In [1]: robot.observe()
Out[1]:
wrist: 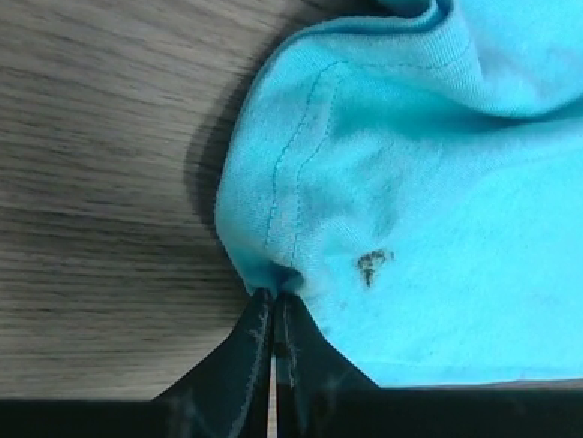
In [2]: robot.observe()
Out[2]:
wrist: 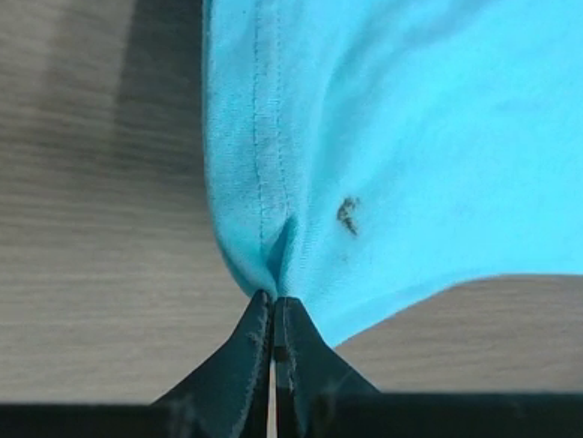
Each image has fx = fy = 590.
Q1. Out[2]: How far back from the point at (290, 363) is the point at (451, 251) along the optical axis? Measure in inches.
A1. 7.5

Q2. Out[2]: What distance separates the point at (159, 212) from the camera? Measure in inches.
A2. 7.7

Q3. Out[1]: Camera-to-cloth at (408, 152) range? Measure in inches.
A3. 6.0

